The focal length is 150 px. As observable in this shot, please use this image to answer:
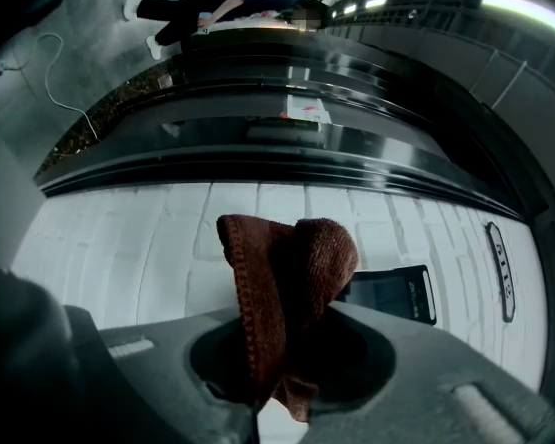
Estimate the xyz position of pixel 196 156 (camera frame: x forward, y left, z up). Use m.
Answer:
(0.177, 0.106, 0.084)

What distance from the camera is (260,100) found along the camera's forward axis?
0.719 metres

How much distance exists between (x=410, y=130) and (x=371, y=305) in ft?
4.083

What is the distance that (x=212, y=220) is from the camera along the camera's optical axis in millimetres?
171

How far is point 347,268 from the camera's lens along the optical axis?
76 millimetres

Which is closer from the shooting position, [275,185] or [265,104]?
[275,185]

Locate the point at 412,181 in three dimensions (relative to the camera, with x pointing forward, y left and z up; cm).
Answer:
(17.7, -20.8, 6.3)

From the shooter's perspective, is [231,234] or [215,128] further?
[215,128]

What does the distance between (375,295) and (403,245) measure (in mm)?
98

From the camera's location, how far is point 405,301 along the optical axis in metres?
0.108

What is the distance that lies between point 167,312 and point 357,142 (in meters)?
0.311

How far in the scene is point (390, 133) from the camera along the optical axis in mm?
644

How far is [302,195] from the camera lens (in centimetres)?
18.8

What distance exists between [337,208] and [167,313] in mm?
227

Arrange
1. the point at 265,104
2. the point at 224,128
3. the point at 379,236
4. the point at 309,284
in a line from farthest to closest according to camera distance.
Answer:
the point at 265,104
the point at 224,128
the point at 379,236
the point at 309,284

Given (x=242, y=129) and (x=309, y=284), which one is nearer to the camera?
(x=309, y=284)

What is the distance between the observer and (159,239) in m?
0.159

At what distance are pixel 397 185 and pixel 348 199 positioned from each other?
89mm

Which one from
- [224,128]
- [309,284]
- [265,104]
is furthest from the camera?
[265,104]

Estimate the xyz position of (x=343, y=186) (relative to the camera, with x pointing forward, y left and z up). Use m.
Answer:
(0.189, -0.088, 0.048)

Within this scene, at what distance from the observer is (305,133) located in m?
0.183

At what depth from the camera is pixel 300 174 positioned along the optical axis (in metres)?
0.186

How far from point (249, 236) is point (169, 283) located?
0.416 ft
